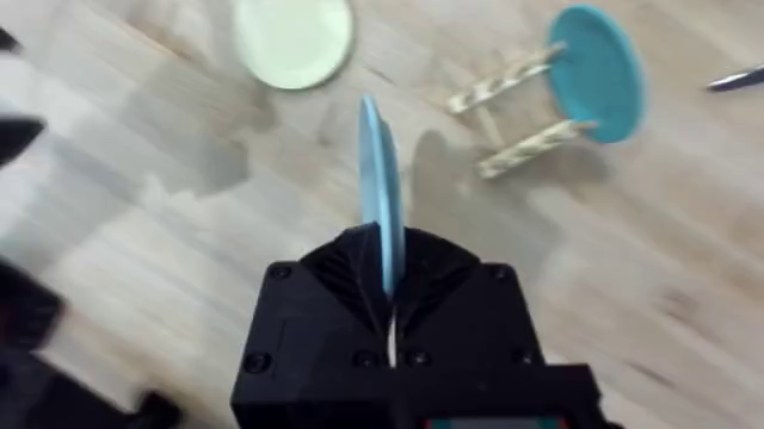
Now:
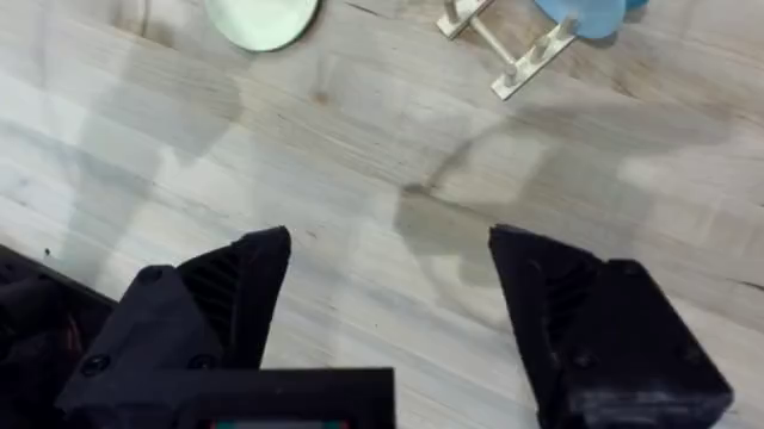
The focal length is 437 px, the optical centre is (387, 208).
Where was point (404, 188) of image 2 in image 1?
hidden
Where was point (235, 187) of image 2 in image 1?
[223, 205]
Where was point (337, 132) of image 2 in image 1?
[333, 176]
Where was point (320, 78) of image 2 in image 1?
[327, 125]
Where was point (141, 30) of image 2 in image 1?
[161, 37]
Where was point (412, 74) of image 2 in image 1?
[411, 141]
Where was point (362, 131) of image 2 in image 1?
[357, 180]
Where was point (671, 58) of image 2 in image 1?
[617, 177]
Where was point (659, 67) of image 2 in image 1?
[608, 181]
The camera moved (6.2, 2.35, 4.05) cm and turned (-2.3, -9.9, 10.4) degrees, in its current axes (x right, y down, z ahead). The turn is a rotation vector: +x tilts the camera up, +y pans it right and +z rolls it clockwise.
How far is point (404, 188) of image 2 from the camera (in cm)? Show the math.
Match in image 1: hidden, so can't triangulate
Depth ≈ 39.8 cm
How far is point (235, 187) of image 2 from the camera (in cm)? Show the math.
Match in image 1: (223, 205)
Lens distortion: small
With the camera's turn undone = (223, 205) rotated by (2.3, 9.9, -10.4) degrees = (305, 210)
Shift in x = 305 - 235 = 70 px
Pixels from centre = 305 - 387 = -82 px
Depth = (focal length · move right - pixels from centre · move ahead) / shift = (437 · 6.2 - (-82) · 4.05) / 70 = (2709.4 - (-332.1)) / 70 = 3041.5 / 70 = 43.5 cm
